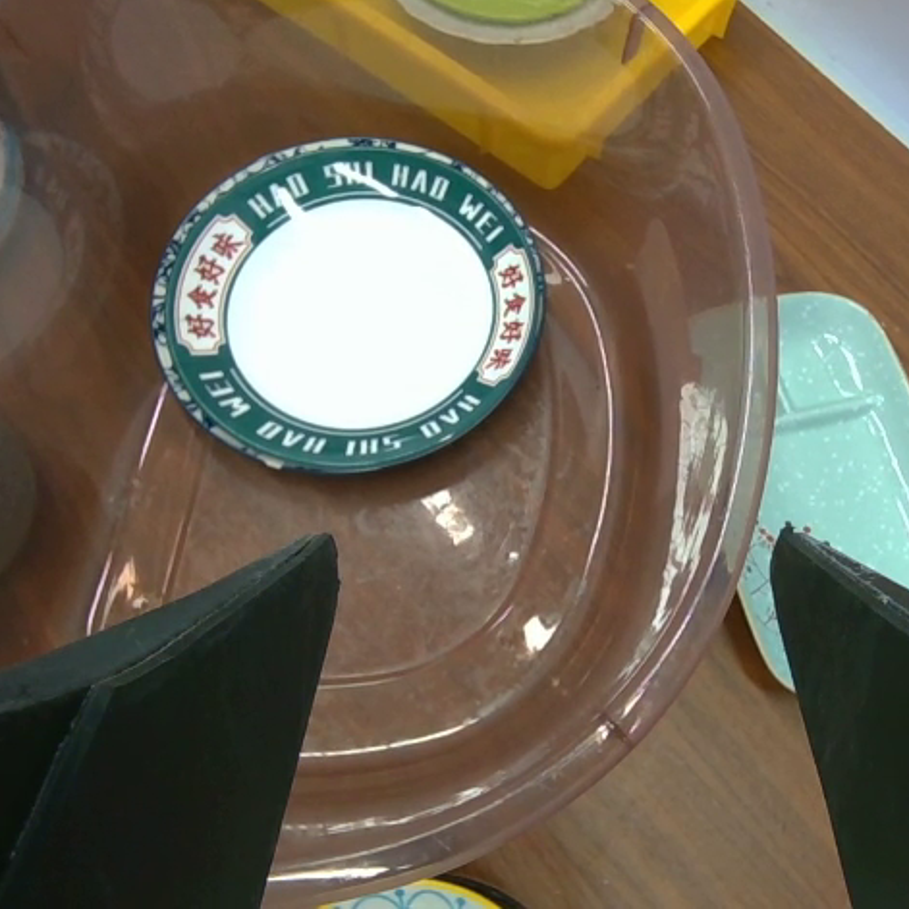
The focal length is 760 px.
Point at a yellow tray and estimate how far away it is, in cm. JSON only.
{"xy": [541, 107], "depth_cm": 41.4}
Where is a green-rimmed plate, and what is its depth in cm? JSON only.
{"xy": [348, 296], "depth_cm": 42.8}
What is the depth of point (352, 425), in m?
0.399
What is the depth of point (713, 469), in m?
0.276
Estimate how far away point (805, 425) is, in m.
0.422
